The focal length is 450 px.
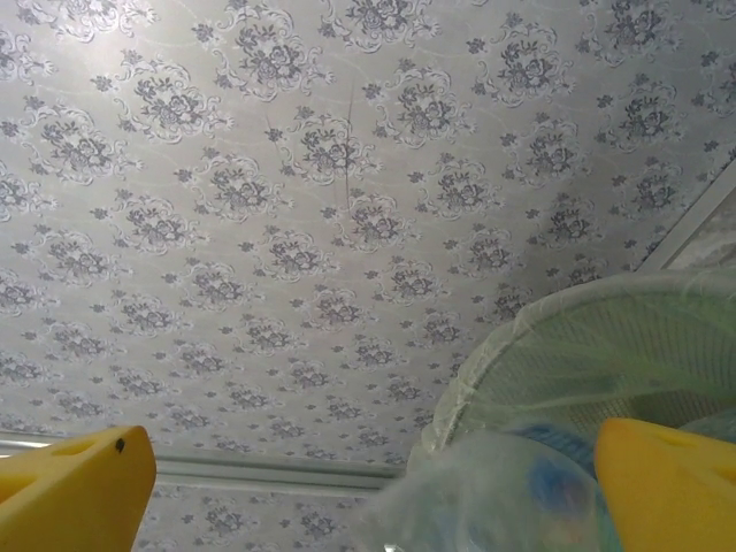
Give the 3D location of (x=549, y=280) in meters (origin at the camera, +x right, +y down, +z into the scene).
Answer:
(0.202, 0.004, 0.505)

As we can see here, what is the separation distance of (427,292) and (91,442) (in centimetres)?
43.1

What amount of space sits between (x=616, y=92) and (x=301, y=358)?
16.55 inches

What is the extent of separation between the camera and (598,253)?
19.24 inches

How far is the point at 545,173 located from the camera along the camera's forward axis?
0.420 meters

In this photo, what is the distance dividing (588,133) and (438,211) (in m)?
0.149

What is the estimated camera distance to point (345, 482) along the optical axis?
682 millimetres

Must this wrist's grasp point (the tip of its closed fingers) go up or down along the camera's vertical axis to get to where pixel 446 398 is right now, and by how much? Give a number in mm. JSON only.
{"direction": "down", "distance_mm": 34}

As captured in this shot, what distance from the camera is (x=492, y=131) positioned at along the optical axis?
15.35 inches

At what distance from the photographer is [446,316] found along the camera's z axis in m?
0.524

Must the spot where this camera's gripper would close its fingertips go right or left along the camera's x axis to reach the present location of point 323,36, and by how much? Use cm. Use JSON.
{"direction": "left", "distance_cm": 3.5}

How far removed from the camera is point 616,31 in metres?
0.350

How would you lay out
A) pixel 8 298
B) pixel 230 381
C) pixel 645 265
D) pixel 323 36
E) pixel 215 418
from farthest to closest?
pixel 215 418
pixel 230 381
pixel 645 265
pixel 8 298
pixel 323 36

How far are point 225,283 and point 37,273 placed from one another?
175 millimetres

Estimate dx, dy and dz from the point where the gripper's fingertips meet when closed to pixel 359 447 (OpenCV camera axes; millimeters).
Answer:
(-16, 222, 580)

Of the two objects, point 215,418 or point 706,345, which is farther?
point 215,418

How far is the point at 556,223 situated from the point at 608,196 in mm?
56

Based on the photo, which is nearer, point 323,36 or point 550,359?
point 550,359

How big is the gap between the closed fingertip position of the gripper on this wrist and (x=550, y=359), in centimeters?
15.2

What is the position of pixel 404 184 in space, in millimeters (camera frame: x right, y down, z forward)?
(32, -85, 413)

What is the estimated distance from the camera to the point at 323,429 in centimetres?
63.6

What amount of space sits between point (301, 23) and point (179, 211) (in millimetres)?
192

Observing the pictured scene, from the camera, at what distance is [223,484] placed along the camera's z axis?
0.631 meters

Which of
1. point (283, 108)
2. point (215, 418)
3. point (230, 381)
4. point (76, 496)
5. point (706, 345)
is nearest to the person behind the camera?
point (76, 496)

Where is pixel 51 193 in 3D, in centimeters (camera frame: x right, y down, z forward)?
(-27.2, -7.1, 38.0)

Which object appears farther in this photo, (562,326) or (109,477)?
(562,326)

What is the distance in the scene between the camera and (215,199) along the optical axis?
401 millimetres
